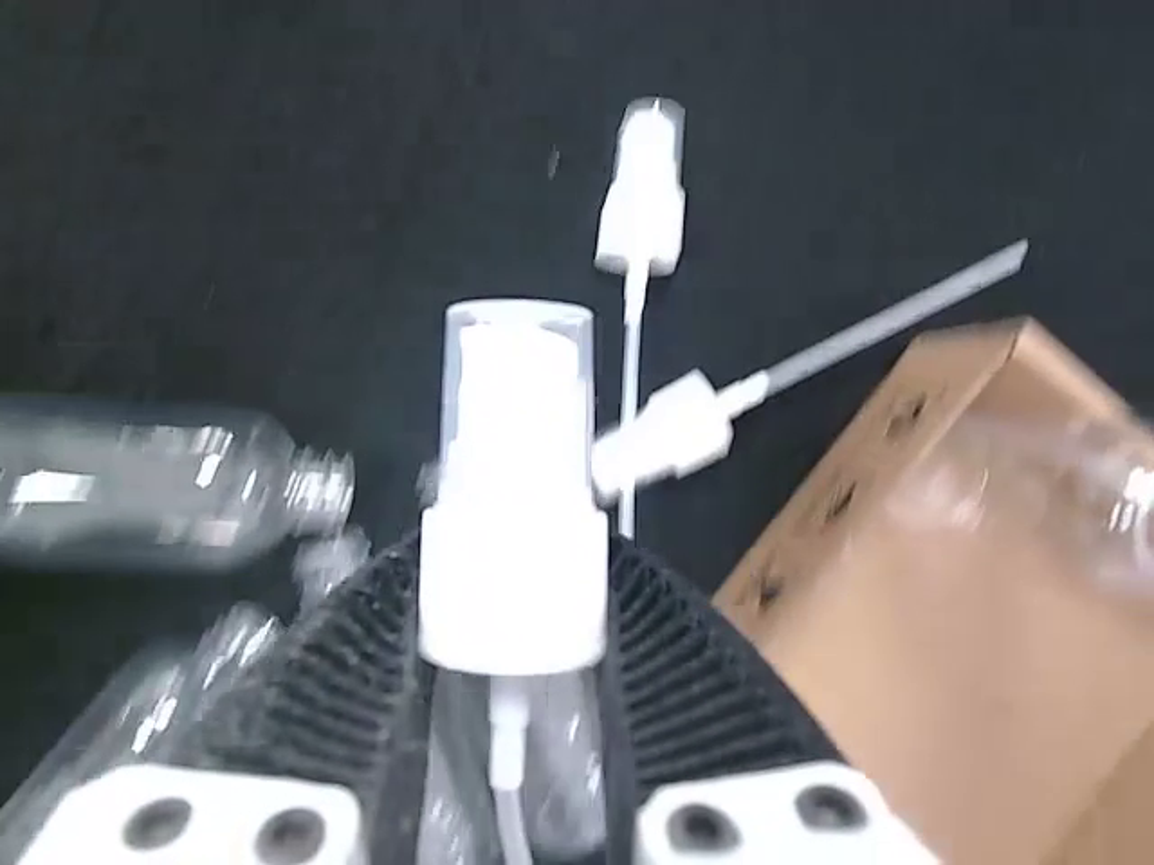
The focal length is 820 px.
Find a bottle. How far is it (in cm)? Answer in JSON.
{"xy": [110, 485], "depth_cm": 21.6}
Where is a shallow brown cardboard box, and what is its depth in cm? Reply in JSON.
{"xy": [979, 680], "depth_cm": 26.5}
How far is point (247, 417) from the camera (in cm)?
23.6
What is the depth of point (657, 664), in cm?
9.8
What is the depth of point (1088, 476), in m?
0.257
